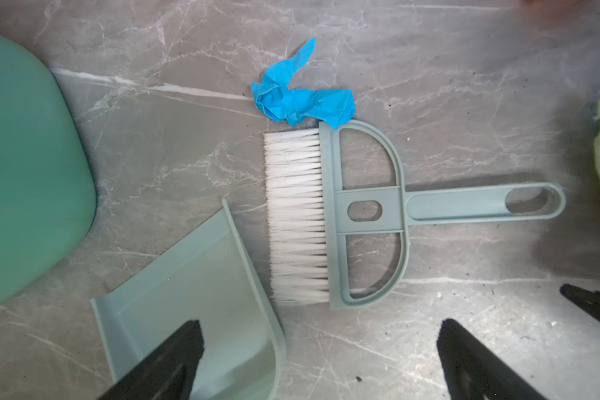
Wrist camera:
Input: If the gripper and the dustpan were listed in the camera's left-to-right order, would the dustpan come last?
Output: no
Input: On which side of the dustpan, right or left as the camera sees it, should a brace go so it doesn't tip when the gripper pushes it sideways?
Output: left
